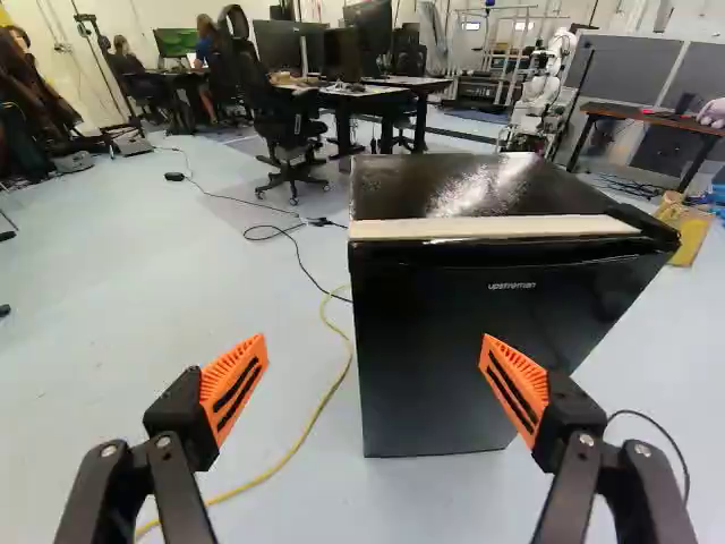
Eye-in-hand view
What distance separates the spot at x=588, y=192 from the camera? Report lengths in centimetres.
49.3
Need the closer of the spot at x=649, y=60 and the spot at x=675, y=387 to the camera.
spot at x=675, y=387
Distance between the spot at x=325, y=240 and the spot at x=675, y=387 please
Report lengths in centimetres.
185.9
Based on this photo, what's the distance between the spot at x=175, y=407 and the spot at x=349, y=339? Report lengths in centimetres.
110.6
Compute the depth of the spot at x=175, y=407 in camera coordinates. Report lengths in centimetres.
11.0
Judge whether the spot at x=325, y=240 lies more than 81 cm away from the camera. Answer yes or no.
Yes
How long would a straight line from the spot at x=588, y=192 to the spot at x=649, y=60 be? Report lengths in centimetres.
310.6
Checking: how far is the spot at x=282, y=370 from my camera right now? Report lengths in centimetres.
107.7
